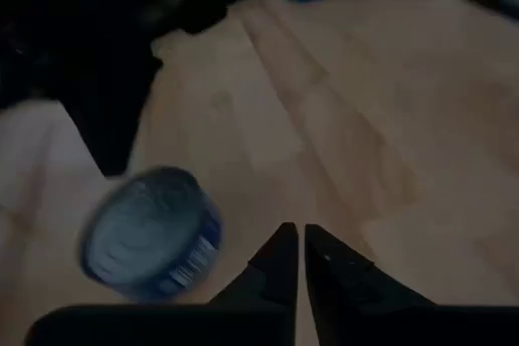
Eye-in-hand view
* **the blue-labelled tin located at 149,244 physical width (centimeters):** 8
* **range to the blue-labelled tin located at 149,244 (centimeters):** 19
